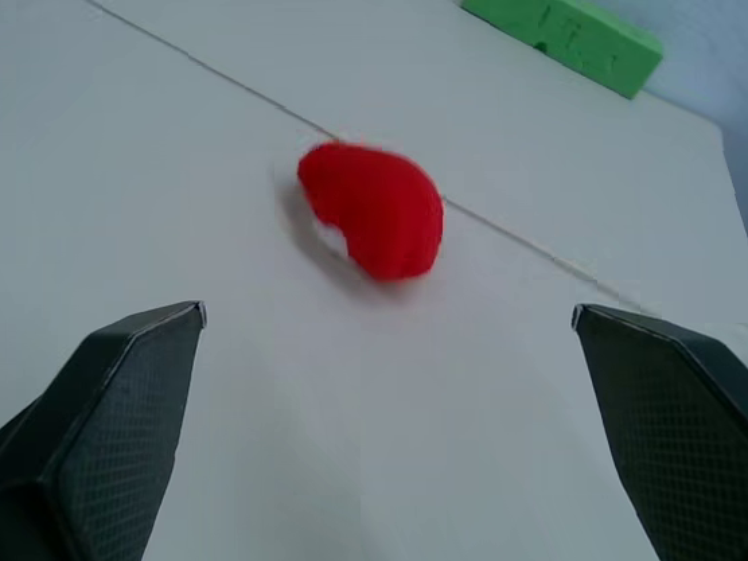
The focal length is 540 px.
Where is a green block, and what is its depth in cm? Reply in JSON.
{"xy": [563, 34], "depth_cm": 50.8}
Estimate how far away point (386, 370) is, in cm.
19.0
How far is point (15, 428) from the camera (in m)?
0.06
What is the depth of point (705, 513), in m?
0.07
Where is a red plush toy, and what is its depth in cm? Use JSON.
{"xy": [373, 206], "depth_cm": 20.3}
